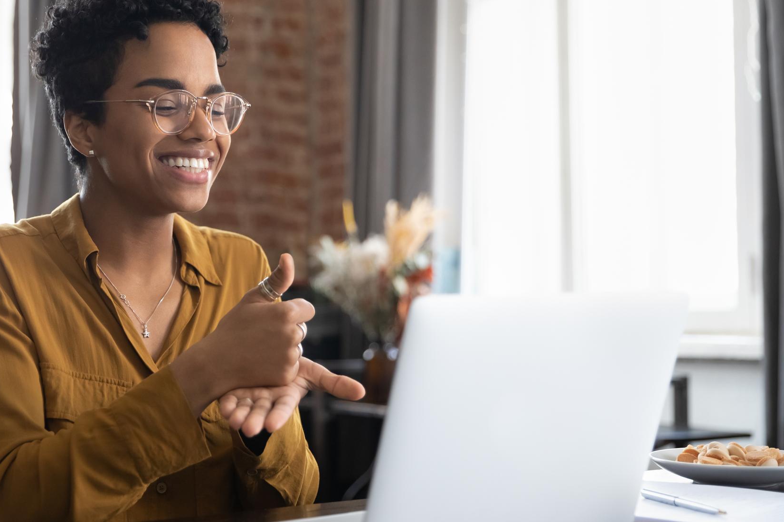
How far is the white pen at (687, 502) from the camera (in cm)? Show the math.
Edges: (640, 491), (726, 513)
True span across the line of sight ≈ 9.9 cm
Apparent span = √((726 − 640)² + (513 − 491)²) = 89 px
Focal length ≈ 1010 px
Distance from the camera = focal length × true span ÷ apparent span = 1010 × 9.9 ÷ 89 = 112.3 cm
